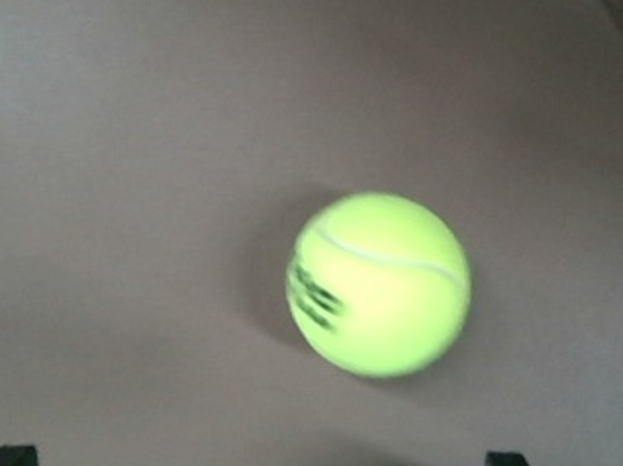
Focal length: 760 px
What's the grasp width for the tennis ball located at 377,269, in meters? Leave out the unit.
0.065
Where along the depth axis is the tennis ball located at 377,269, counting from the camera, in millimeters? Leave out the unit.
255
